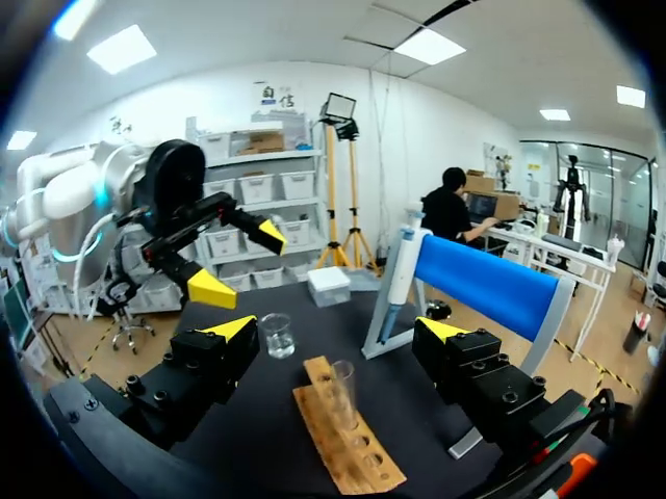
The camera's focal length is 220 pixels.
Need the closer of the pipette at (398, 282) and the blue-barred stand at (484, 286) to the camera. the blue-barred stand
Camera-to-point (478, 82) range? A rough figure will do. 2.1 m
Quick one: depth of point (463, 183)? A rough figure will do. 1.5 m
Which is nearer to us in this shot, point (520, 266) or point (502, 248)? point (520, 266)
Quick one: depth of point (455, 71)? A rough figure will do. 1.9 m
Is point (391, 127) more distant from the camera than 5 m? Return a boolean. false
